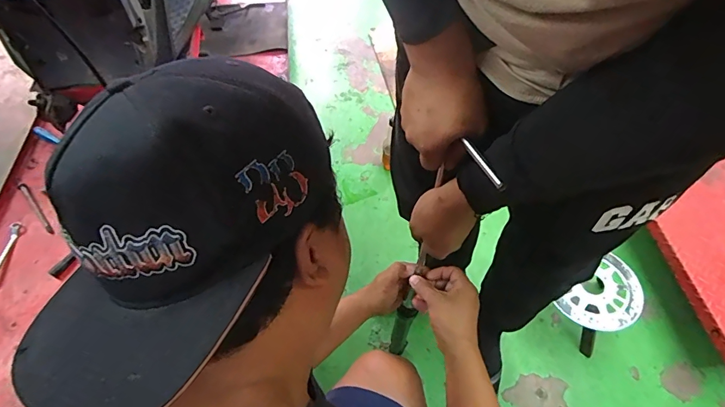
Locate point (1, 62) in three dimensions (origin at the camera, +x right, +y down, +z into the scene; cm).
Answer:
(-142.7, -55.5, 167.2)

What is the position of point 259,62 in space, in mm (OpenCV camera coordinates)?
(-345, -473, 1403)

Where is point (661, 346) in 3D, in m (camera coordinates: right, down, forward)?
(0.730, 0.351, 0.996)

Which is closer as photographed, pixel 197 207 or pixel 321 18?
pixel 197 207

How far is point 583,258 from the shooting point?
598 millimetres

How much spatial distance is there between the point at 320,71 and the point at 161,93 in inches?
57.07

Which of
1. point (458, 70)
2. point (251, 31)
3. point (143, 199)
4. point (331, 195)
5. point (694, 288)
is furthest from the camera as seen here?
point (251, 31)

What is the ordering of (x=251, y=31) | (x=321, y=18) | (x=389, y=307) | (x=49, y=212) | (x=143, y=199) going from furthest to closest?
(x=321, y=18), (x=251, y=31), (x=49, y=212), (x=389, y=307), (x=143, y=199)

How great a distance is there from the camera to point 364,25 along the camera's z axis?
1859 millimetres

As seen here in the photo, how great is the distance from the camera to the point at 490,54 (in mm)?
402

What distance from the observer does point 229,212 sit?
0.248 meters

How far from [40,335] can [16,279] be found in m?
0.874

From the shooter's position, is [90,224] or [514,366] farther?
[514,366]

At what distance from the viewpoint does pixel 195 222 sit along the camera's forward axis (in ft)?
0.792

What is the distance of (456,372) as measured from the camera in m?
0.552

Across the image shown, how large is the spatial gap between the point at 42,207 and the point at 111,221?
106.1 centimetres

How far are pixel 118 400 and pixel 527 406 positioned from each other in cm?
93.5

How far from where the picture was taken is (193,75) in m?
0.269

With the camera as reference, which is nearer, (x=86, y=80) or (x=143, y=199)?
(x=143, y=199)

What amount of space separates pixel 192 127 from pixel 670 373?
3.891ft

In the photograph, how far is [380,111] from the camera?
1483 mm

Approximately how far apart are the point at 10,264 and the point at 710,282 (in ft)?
5.351

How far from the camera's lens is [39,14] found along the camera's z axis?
2.851 ft
